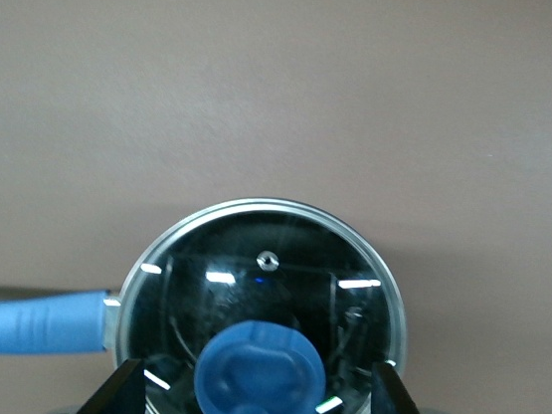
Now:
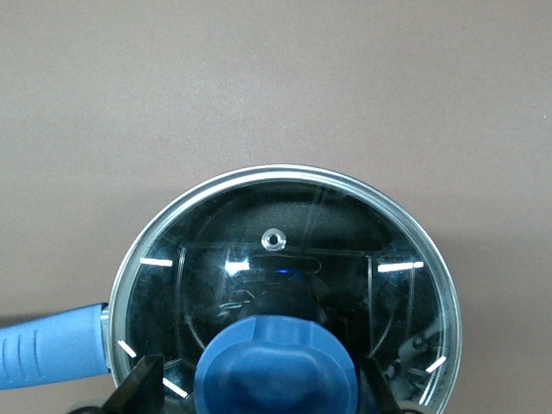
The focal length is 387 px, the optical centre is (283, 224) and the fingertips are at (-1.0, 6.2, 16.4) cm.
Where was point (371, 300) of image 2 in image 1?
[333, 310]
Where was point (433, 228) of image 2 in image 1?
[392, 244]
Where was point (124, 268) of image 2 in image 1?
[136, 270]
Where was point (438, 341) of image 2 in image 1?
[386, 348]
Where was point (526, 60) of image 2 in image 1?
[477, 107]
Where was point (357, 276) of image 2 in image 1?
[325, 290]
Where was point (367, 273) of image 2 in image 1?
[330, 287]
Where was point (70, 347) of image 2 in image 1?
[76, 325]
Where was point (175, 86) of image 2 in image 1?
[177, 106]
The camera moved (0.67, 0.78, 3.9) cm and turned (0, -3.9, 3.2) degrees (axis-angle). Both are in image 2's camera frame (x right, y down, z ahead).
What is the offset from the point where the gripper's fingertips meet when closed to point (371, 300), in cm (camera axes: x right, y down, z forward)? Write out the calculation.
Same point in image 1: (333, 310)
Lens distortion: small
Corrected for the turn = (333, 310) rotated by (0, 3.9, -3.2) degrees = (365, 307)
Shift in y = 307 − 300 = 7 px, too small to triangulate
Estimated depth ≈ 18.0 cm
Right of the camera = (x − centre x) × depth / focal length = (371 − 283) × 18.0 / 387 = 4.1 cm
Down from the camera = (y − centre y) × depth / focal length = (300 − 224) × 18.0 / 387 = 3.5 cm
From the fingertips = (right, down, depth) − fingertips = (4.1, 3.5, 18.0) − (-1.0, 6.2, 16.4) = (5.1, -2.7, 1.6) cm
Between the fingers? no
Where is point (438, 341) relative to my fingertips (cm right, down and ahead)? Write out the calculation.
Same point in image 1: (386, 348)
Lens distortion: small
Corrected for the turn = (386, 348) rotated by (0, 3.9, -3.2) degrees = (422, 344)
Shift in x = 422 − 438 = -16 px
Pixels from centre = 422 − 283 = 139 px
Depth = (focal length × move right − pixels from centre × move ahead) / shift = (387 × 0.67 − 139 × 3.9) / (-16) = (259.29 − 542.1) / (-16) = -282.81 / (-16) = 17.7 cm
Right of the camera = (x − centre x) × depth / focal length = (438 − 283) × 17.7 / 387 = 7.1 cm
Down from the camera = (y − centre y) × depth / focal length = (341 − 224) × 17.7 / 387 = 5.4 cm
From the fingertips = (right, down, depth) − fingertips = (7.1, 5.4, 17.7) − (-1.0, 6.2, 16.4) = (8.1, -0.8, 1.3) cm
Between the fingers? no
